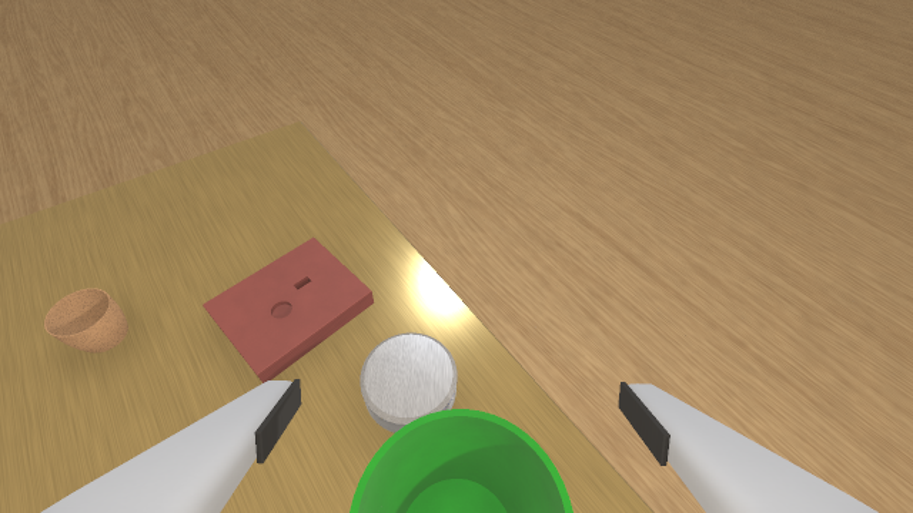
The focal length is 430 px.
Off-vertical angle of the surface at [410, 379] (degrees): 90
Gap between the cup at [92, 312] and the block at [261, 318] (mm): 72
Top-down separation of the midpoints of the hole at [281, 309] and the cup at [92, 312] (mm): 176
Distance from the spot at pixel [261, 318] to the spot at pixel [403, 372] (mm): 155
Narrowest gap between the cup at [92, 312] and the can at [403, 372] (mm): 242
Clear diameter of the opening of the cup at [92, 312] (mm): 50
